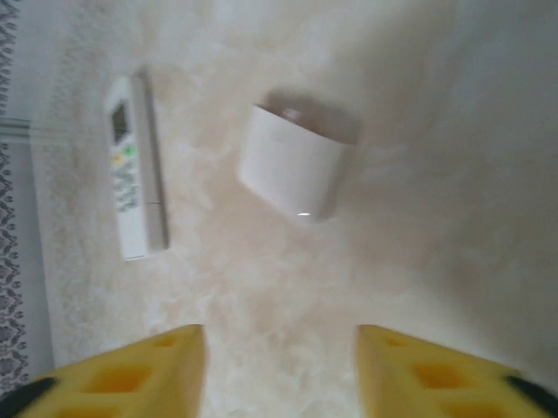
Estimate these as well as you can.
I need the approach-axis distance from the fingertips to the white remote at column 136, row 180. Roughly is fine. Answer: Along the tool axis, the white remote at column 136, row 180 sits beyond the tool tip by 0.15 m.
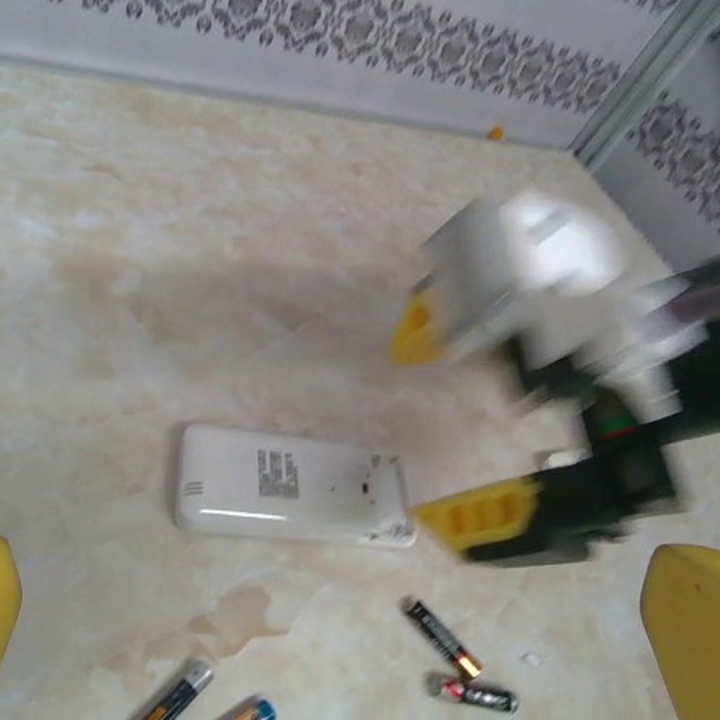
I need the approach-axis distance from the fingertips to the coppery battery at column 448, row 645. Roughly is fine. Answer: Along the tool axis, the coppery battery at column 448, row 645 sits beyond the tool tip by 0.14 m.
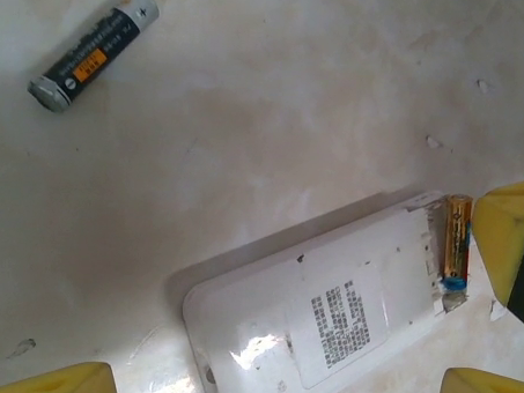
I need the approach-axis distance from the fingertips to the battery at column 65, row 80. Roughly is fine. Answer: Along the tool axis, the battery at column 65, row 80 sits beyond the tool tip by 0.05 m.
